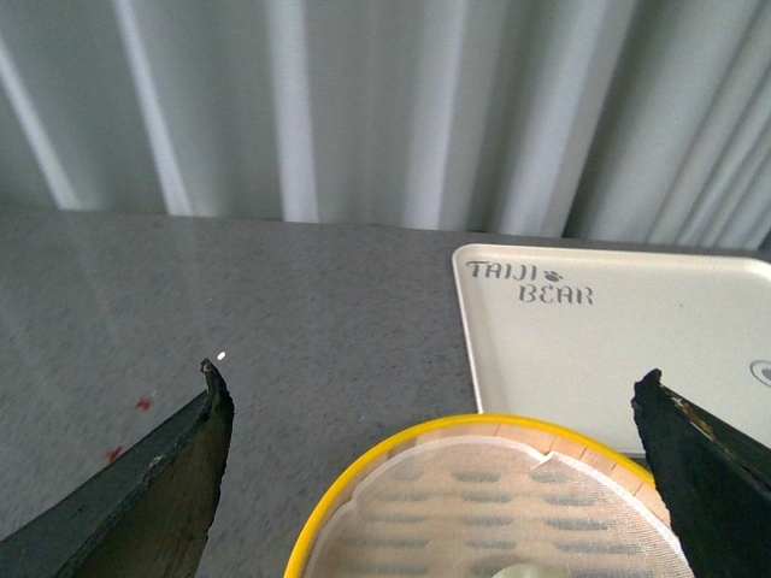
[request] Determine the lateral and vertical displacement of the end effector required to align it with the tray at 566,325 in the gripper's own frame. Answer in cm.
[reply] You'd move 17.6 cm right and 20.0 cm down.
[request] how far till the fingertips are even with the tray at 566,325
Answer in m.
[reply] About 0.329 m along the axis.
